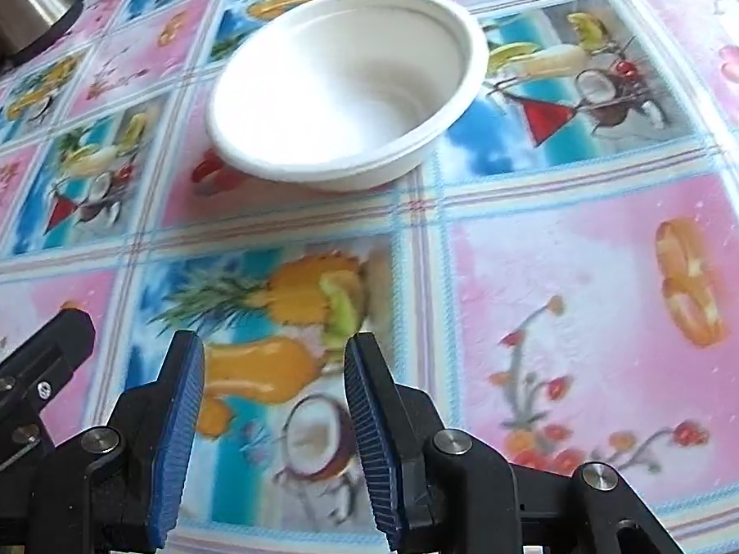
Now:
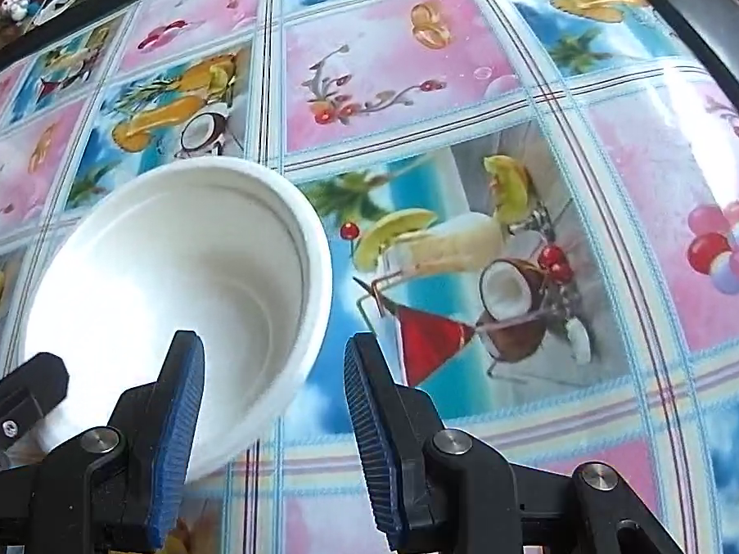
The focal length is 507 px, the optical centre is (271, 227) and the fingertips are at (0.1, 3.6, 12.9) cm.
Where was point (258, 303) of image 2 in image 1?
[407, 97]
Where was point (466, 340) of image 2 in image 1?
[572, 115]
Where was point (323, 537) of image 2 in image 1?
[488, 250]
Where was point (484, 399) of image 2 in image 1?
[591, 150]
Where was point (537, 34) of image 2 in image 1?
out of view
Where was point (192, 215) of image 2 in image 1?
[357, 27]
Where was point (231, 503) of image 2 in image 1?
[400, 235]
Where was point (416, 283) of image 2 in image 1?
[529, 84]
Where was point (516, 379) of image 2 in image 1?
[613, 137]
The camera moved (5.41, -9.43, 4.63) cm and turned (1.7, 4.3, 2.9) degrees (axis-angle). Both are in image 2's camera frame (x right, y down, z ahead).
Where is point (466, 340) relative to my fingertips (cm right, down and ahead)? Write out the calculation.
Match in image 1: (572, 115)
Lens distortion: too large to triangulate
Depth ≈ 17.0 cm
Right of the camera ≈ 7.0 cm
Down from the camera ≈ 4.1 cm
From the fingertips = (right, down, depth) − fingertips = (7.0, 4.1, 17.0) − (0.1, 3.6, 12.9) = (6.9, 0.5, 4.1) cm
Between the fingers? no
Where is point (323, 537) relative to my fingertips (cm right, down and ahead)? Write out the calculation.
Match in image 1: (488, 250)
Lens distortion: too large to triangulate
Depth ≈ 14.8 cm
Right of the camera ≈ 1.8 cm
Down from the camera ≈ 10.5 cm
From the fingertips = (right, down, depth) − fingertips = (1.8, 10.5, 14.8) − (0.1, 3.6, 12.9) = (1.7, 6.9, 1.9) cm
Between the fingers? no
